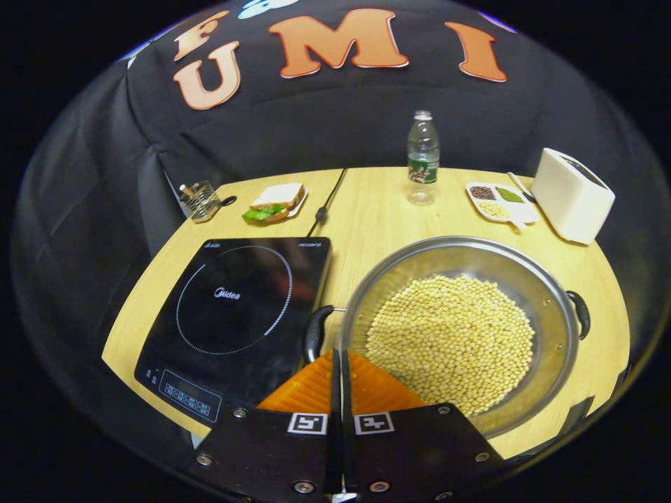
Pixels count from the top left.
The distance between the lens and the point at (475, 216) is 39.2 centimetres.
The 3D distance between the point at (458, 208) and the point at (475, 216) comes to 4.4 centimetres.
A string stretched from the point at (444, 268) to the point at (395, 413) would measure 25.2 centimetres.
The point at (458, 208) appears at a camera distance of 42.0 centimetres.
